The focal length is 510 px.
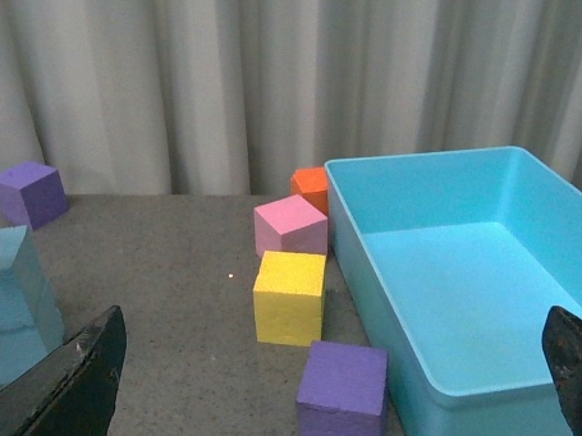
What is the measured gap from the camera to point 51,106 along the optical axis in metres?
0.67

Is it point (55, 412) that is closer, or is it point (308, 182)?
point (55, 412)

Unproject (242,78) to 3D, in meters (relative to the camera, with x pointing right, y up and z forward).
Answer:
(-0.063, 0.180, 0.651)

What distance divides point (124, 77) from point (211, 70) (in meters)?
0.11

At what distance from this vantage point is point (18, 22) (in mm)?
613

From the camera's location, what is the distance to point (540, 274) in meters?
0.55

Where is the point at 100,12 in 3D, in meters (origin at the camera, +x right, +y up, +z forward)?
(-0.220, 0.238, 0.576)

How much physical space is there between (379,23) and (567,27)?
9.20 inches

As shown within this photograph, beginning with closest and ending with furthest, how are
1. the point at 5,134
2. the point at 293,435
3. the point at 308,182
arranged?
1. the point at 293,435
2. the point at 308,182
3. the point at 5,134

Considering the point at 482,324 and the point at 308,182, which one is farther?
the point at 308,182

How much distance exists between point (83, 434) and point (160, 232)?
1.861ft

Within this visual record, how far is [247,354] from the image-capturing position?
1.503 ft

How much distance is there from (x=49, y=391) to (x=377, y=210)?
22.01 inches

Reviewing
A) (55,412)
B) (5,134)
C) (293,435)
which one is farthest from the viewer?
(5,134)

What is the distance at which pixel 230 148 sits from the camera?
0.68m

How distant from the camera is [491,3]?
0.63 metres

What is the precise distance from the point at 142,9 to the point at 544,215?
51.9cm

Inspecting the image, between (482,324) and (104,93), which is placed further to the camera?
(104,93)

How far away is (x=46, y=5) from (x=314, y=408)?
0.55 meters

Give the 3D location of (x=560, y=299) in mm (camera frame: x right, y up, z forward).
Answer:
(272, -82, 517)

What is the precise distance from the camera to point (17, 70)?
63.2 centimetres

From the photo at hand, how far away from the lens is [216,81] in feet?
2.06

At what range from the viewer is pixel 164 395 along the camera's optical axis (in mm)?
420
